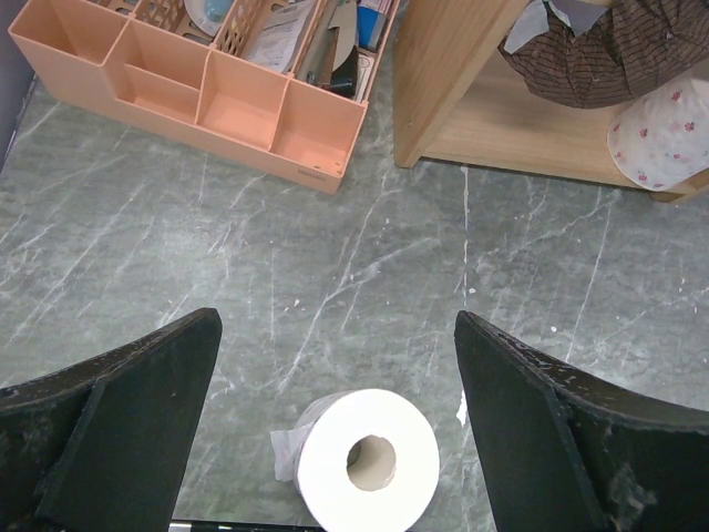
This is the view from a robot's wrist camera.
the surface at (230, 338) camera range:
434 mm.
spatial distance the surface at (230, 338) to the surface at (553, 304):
380 mm.
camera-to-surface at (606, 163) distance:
525 mm.
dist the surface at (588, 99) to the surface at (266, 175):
325 mm.
